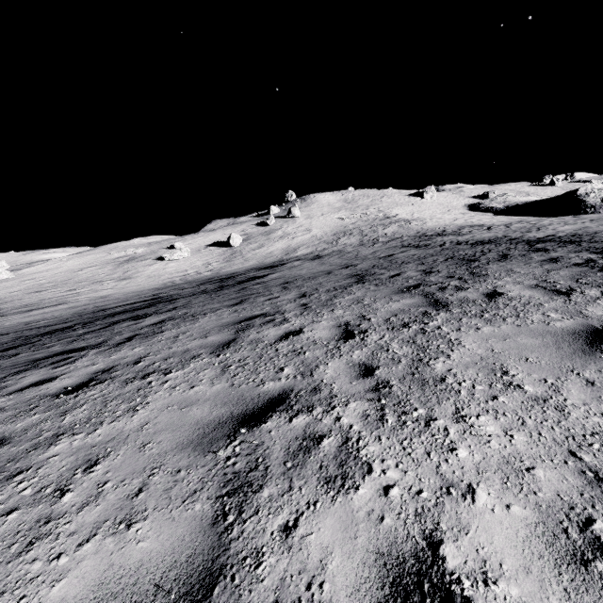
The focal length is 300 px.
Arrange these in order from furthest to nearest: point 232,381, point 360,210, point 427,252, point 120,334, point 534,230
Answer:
point 360,210 → point 534,230 → point 427,252 → point 120,334 → point 232,381

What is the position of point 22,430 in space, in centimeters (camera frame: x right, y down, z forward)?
(-313, 144, 338)

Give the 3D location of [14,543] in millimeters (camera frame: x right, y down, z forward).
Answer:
(-1912, 1611, 2010)

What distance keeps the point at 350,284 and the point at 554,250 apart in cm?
679

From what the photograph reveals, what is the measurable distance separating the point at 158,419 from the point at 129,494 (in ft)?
3.20

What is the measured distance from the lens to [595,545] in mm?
1609

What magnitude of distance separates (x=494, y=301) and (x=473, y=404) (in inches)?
139

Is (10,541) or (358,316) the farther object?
(358,316)

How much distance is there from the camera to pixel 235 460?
2490 millimetres

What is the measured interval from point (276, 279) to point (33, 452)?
12.9 metres

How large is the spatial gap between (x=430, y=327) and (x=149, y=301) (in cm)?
1420

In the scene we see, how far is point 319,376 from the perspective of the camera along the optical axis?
12.1 ft

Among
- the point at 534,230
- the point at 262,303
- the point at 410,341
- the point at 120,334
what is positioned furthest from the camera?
the point at 534,230

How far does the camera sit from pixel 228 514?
2016 millimetres

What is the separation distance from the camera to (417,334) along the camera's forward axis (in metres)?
4.59

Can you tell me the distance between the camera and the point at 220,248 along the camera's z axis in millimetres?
47719

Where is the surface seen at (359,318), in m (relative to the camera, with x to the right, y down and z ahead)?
(1.11, 0.33, 5.79)

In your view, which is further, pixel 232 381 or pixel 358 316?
pixel 358 316

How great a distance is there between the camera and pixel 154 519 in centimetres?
205

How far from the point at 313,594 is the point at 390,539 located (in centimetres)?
51

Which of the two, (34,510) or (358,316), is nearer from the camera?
(34,510)

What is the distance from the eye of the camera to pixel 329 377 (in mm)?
3645

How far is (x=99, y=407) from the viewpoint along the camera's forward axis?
144 inches
